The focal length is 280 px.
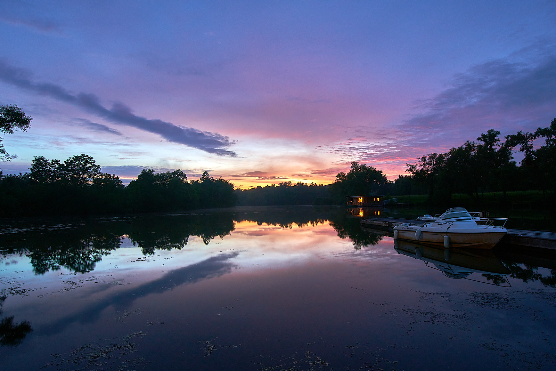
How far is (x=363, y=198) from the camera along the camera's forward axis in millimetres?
63562

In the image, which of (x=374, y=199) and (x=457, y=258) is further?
(x=374, y=199)

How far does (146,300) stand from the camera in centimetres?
702

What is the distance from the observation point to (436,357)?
428cm

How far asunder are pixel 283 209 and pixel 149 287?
6591 centimetres

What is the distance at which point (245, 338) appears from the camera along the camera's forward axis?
4973 mm

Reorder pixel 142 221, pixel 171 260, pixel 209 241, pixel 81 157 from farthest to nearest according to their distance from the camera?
1. pixel 81 157
2. pixel 142 221
3. pixel 209 241
4. pixel 171 260

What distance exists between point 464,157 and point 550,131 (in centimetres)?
1288

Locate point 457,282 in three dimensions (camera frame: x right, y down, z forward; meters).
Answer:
(5.25, 2.84, 8.20)

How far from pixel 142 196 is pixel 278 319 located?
63120mm

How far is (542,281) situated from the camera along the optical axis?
8.13 m

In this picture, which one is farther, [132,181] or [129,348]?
[132,181]

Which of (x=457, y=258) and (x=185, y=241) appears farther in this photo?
(x=185, y=241)

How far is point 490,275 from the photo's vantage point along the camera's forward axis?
29.2 ft

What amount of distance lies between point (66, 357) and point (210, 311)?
260 centimetres

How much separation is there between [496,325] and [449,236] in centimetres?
866

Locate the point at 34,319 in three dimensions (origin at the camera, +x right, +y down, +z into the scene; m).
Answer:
(-5.23, 2.89, 6.02)

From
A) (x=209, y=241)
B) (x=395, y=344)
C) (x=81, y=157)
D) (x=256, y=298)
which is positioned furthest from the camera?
(x=81, y=157)

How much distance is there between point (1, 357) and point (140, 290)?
3413 mm

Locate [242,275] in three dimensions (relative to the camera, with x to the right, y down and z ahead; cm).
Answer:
(-118, 300, 934)

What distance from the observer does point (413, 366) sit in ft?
13.3

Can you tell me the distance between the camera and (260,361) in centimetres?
426

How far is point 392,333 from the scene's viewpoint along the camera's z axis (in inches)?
200
